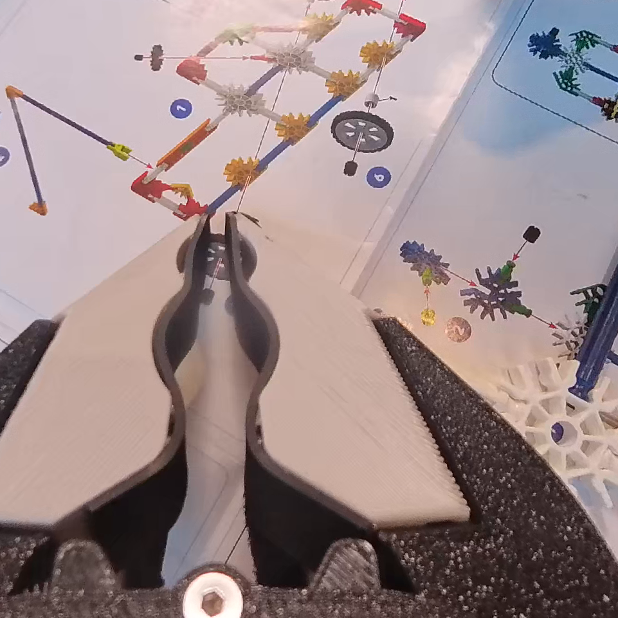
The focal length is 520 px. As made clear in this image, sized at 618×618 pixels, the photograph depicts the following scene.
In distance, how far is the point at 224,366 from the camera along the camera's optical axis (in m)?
0.144

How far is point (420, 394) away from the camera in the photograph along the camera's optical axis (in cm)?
8.7

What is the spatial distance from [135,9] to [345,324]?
134 millimetres

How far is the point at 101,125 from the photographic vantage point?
0.151m

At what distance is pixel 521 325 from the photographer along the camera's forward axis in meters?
0.154

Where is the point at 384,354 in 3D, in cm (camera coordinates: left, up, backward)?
(-1.2, -0.7, -9.3)

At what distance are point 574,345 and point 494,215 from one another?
0.135ft

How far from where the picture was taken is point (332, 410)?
8.2 centimetres

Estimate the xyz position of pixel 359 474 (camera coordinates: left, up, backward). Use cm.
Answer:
(-0.6, -2.2, -7.3)

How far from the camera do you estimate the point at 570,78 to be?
0.551 feet

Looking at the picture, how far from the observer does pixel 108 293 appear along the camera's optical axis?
0.099 metres

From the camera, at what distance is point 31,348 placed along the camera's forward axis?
84 millimetres

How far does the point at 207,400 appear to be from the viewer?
5.59 inches

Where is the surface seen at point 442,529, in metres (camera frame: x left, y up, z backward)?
(-0.015, -0.027, -0.069)
